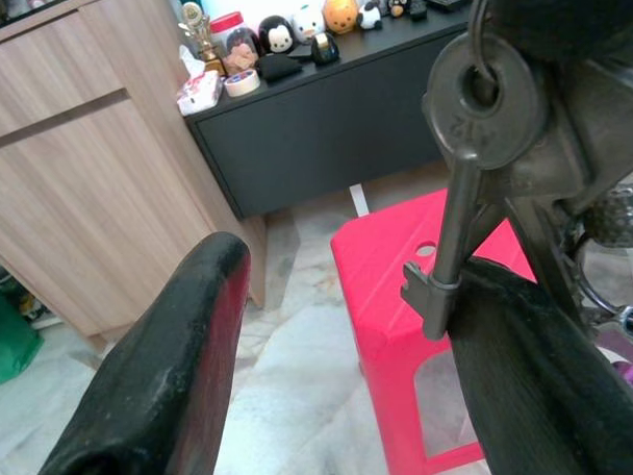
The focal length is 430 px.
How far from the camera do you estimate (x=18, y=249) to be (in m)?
1.060

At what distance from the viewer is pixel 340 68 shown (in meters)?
1.013

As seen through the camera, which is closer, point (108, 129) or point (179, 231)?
point (108, 129)

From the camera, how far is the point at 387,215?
0.714 meters

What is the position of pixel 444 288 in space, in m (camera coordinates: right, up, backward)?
(0.029, -0.011, -0.096)

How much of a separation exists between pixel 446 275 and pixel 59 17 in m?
0.947

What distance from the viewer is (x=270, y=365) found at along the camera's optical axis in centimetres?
108.6

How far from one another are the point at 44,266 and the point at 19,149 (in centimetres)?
33.3

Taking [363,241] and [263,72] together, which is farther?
[263,72]

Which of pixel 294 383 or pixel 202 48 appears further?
pixel 202 48

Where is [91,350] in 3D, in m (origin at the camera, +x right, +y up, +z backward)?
(-0.718, -0.359, -1.333)

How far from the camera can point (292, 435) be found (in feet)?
3.032

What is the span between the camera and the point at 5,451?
112.4cm

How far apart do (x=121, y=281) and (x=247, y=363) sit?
41.0 centimetres

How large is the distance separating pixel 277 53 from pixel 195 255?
1277 millimetres

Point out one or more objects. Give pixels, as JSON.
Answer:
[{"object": "keys", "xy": [465, 145]}]

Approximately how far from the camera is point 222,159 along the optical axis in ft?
3.703

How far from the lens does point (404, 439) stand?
652 millimetres
